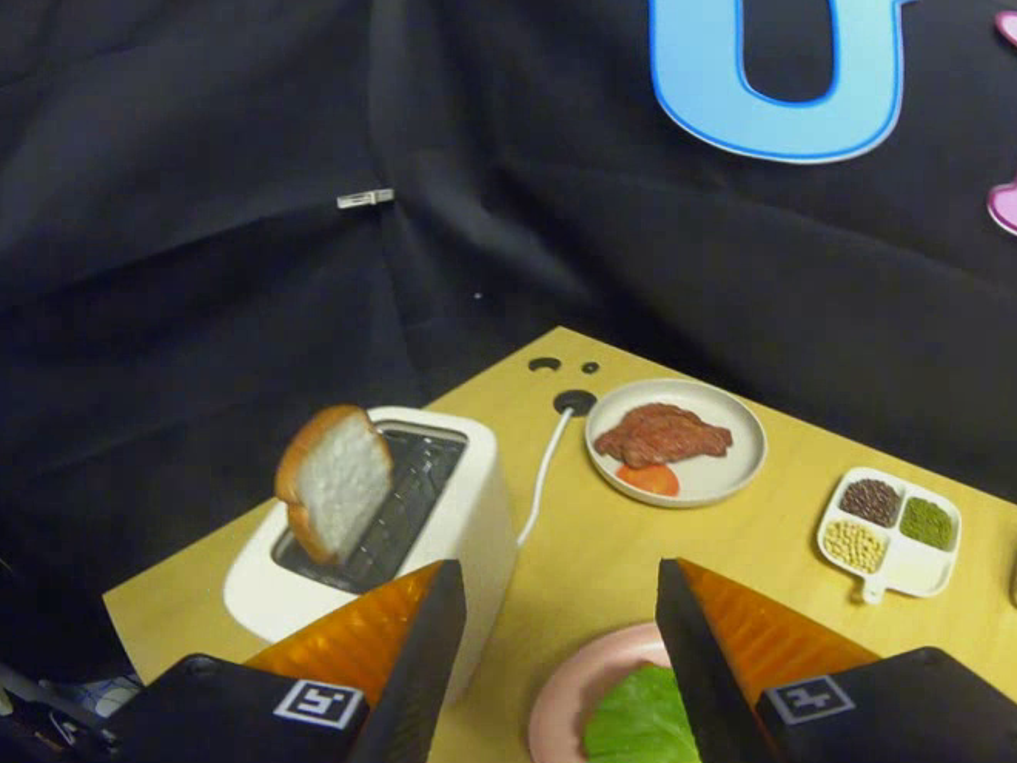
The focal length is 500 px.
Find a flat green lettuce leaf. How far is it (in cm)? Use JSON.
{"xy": [644, 734], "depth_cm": 24.1}
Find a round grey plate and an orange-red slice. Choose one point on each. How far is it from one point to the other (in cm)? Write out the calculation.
Round grey plate: pixel (728, 470), depth ≈ 51.1 cm
Orange-red slice: pixel (646, 477), depth ≈ 50.4 cm
Offset across the image ≈ 9.0 cm
Depth offset = 51.1 - 50.4 = 0.7 cm
Straight-line distance = sqrt(offset across the image^2 + depth offset^2) = sqrt(9.0^2 + 0.7^2) = 9.0 cm
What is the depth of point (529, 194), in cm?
72.3
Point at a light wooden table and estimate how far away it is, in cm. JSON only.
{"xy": [632, 555], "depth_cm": 42.9}
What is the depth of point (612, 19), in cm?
47.2
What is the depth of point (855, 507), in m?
0.44
